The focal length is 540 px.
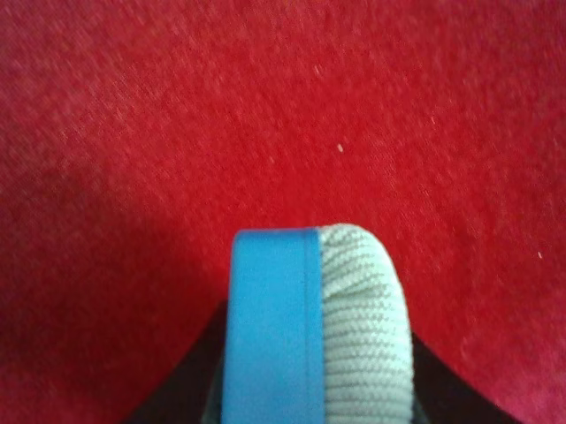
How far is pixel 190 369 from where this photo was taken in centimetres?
8.3

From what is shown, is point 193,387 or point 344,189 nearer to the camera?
point 193,387

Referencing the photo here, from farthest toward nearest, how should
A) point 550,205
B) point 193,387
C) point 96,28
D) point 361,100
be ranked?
point 550,205 → point 361,100 → point 96,28 → point 193,387

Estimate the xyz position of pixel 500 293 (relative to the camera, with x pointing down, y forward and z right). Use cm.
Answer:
(3.0, 20.0, 7.9)

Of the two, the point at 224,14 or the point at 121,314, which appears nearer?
the point at 224,14

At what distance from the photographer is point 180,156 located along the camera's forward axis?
0.164 meters

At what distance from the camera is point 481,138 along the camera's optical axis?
0.593ft

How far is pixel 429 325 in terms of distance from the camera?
0.198 metres

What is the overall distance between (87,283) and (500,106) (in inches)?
5.68

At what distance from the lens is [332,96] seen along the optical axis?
0.167 meters

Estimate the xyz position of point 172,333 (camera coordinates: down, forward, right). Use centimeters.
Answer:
(4.0, 18.1, -3.8)

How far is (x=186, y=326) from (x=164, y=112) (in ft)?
0.233

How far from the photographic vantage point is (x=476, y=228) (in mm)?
190

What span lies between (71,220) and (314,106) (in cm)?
8.2

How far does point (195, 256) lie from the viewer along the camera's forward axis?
174 mm

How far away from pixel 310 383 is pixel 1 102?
12.2 centimetres

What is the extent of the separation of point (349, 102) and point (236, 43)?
0.128 ft

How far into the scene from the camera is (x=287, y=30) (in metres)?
0.159

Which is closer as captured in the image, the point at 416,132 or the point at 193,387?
the point at 193,387

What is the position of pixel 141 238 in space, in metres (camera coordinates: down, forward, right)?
(0.008, 0.169, -0.045)

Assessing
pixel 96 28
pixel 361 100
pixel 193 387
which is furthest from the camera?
pixel 361 100

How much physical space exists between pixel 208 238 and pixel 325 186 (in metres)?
0.042

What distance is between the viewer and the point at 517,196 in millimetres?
189
